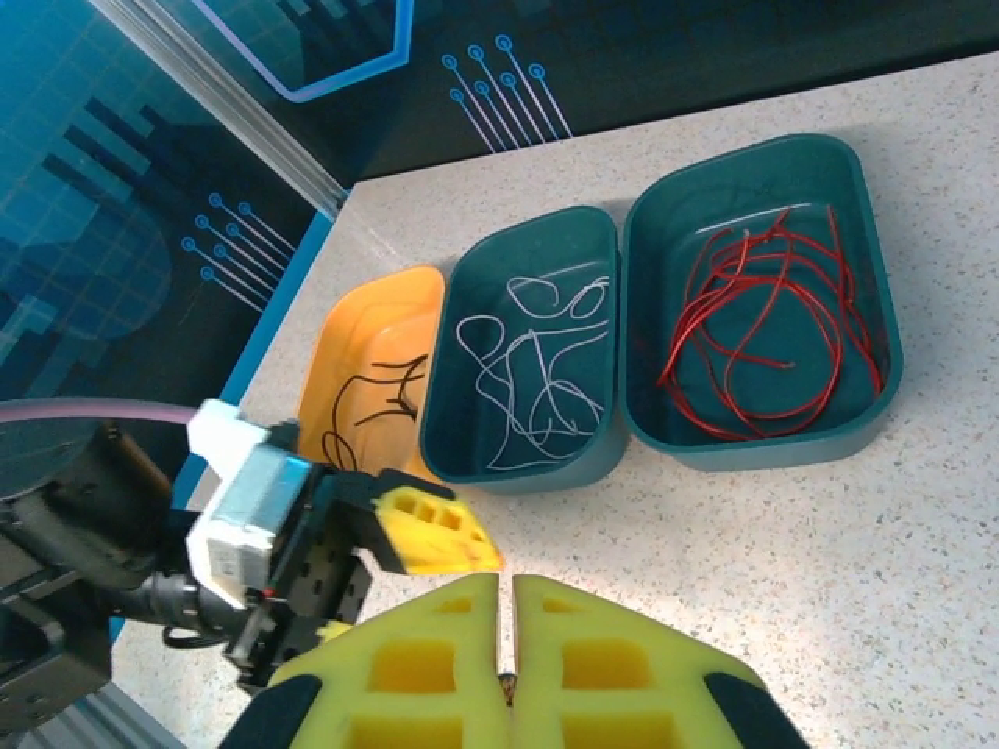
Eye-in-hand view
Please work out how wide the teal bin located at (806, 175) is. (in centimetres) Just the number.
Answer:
16.3
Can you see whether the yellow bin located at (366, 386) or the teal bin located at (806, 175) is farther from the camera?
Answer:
yellow bin
